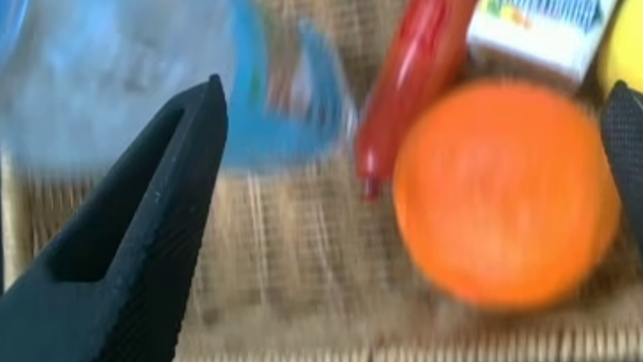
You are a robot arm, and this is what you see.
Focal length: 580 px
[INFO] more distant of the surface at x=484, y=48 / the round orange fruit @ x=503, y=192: the surface at x=484, y=48
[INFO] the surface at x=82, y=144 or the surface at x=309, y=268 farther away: the surface at x=309, y=268
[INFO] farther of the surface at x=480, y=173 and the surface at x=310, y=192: the surface at x=310, y=192
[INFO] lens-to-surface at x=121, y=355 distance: 7.9 cm
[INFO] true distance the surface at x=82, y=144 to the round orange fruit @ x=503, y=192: 10.7 cm
